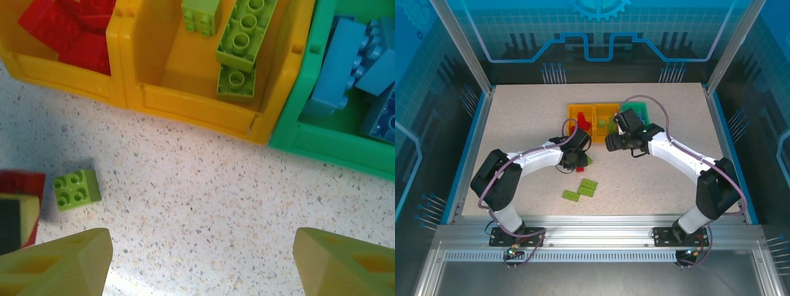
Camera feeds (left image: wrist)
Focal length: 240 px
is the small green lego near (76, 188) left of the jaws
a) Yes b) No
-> a
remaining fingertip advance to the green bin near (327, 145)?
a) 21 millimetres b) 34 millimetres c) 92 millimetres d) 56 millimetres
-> c
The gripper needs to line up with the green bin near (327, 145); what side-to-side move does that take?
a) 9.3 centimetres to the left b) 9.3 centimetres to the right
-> b
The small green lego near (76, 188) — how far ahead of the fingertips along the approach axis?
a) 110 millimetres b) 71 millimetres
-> a
